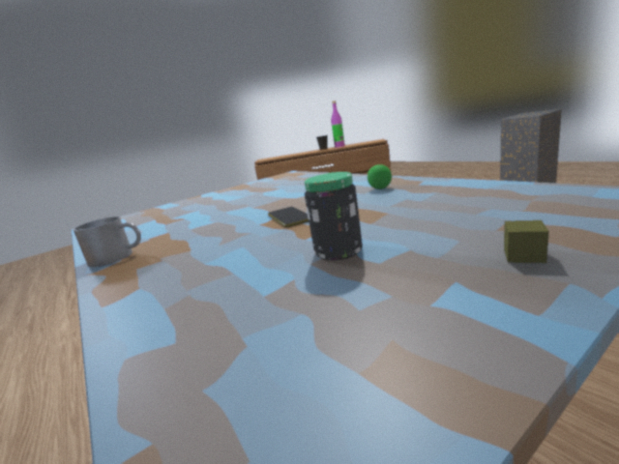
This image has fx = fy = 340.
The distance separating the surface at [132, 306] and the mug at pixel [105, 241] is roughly 26.1 cm.
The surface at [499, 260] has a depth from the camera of 43.7 cm.
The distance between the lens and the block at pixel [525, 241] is 41.2 cm.
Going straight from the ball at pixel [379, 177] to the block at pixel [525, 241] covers 49.9 cm.
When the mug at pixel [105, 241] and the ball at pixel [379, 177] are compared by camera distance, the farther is the ball.
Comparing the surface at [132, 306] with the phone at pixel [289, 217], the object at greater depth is the phone at pixel [289, 217].
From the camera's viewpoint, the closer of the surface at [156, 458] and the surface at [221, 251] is the surface at [156, 458].
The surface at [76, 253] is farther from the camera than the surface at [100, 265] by 12.1 cm.
